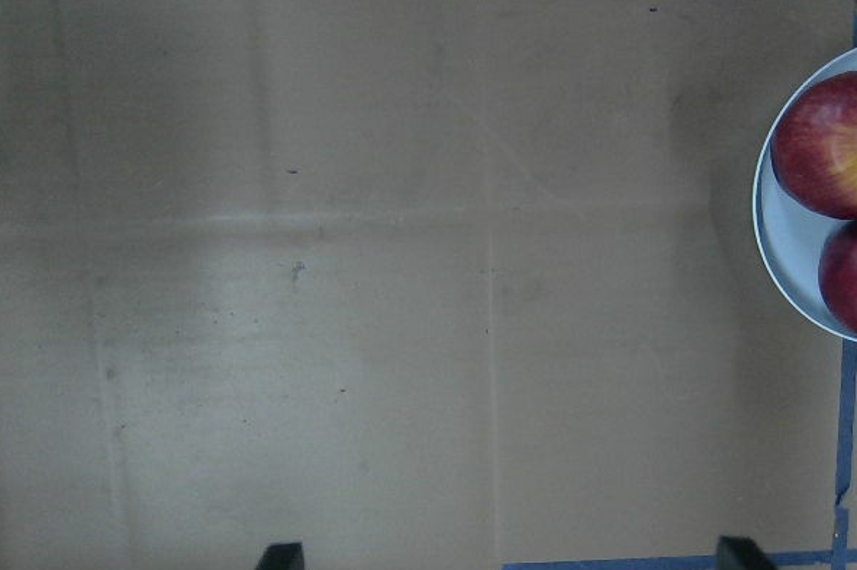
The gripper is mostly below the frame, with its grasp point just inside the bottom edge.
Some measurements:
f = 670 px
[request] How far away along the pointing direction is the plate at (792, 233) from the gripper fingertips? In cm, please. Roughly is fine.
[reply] 26
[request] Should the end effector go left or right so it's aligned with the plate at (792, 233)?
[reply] right
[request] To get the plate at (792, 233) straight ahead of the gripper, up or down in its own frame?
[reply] up
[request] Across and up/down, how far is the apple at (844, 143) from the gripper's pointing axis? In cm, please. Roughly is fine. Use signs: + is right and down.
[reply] [+19, -13]
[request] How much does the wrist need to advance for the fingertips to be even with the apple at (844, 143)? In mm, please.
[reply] 198
